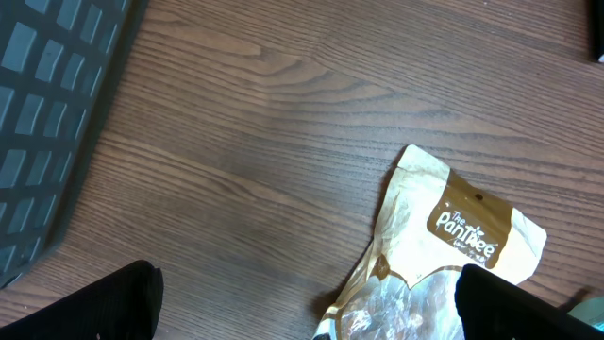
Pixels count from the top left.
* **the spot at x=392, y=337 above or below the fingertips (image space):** Below.
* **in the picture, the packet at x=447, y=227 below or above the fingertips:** Above.
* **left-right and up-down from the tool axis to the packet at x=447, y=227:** 12.2 centimetres right, then 8.4 centimetres down.
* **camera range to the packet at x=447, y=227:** 25.8 centimetres.
